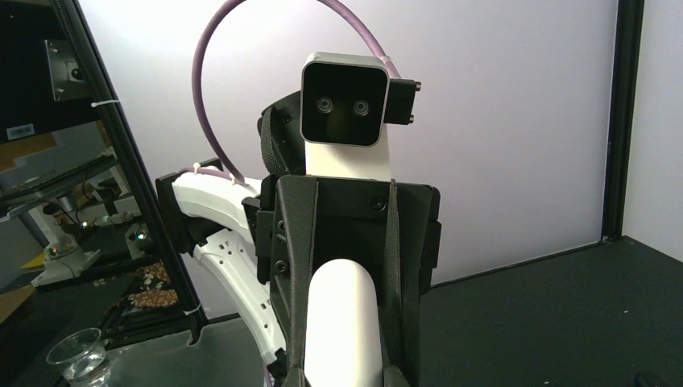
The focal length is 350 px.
Question: How far away from the viewer does the point at (x=246, y=343) sit?
A. 325 mm
B. 714 mm
Answer: B

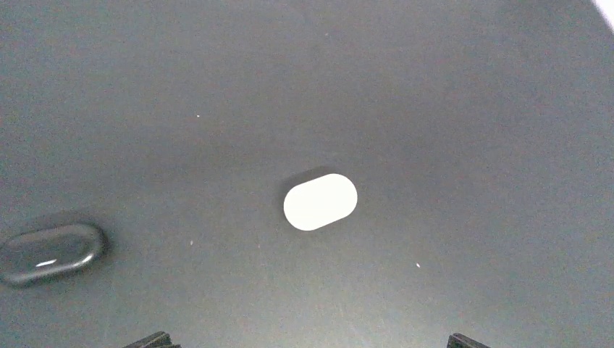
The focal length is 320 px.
Question: How far away from the viewer does the point at (x=494, y=202) sit?
A. 334 mm
B. 609 mm
C. 1113 mm
Answer: A

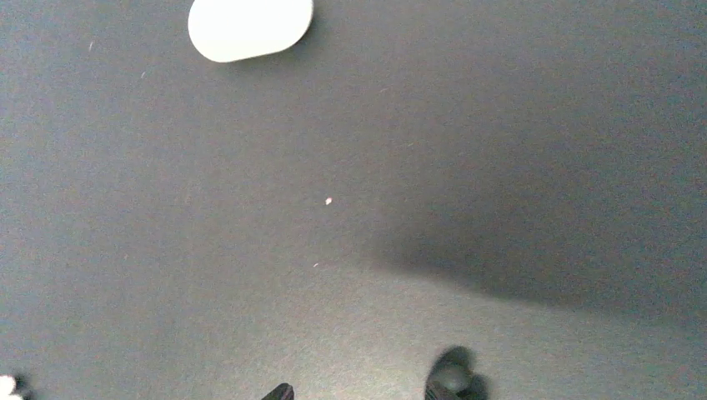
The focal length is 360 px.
Question: How far away from the viewer does the point at (x=52, y=289) sit?
A. 157 mm
B. 227 mm
Answer: B

